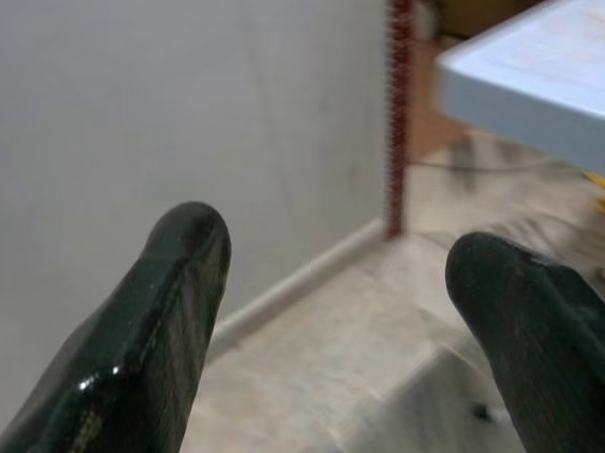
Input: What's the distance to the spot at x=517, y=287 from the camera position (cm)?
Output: about 7.6 cm
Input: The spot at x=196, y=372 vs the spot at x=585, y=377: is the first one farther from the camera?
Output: yep
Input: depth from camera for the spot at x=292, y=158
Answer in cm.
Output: about 87.6 cm
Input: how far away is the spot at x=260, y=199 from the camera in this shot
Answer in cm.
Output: about 87.6 cm
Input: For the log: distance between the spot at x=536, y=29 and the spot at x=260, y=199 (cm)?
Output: about 58.0 cm
